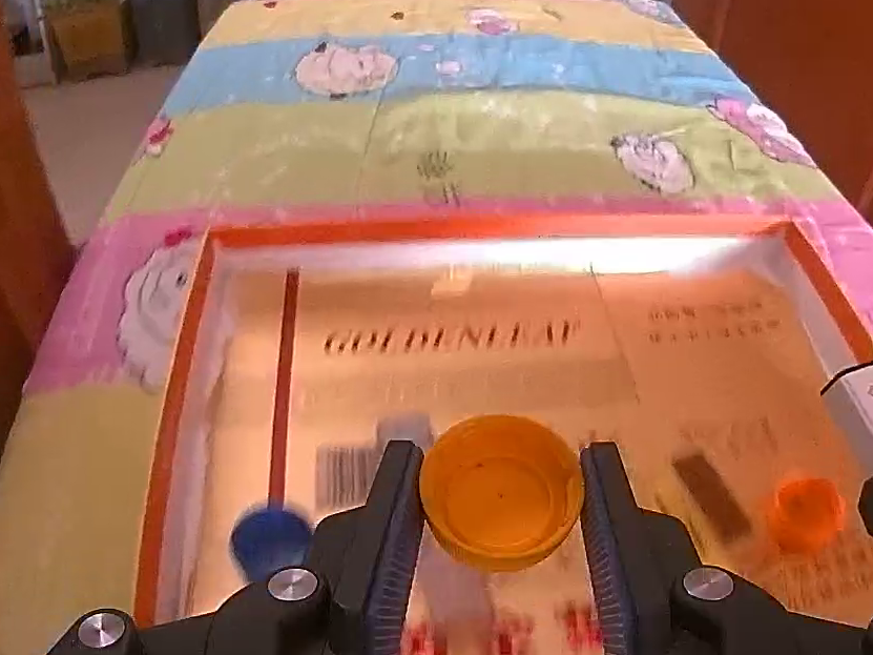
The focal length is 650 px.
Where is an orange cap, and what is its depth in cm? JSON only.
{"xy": [500, 504], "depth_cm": 11.1}
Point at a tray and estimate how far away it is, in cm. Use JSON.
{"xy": [183, 372], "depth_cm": 22.9}
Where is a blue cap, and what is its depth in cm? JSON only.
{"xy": [269, 540], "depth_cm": 19.2}
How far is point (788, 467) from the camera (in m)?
0.247
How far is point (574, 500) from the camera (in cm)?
11.1
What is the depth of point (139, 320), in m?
0.276
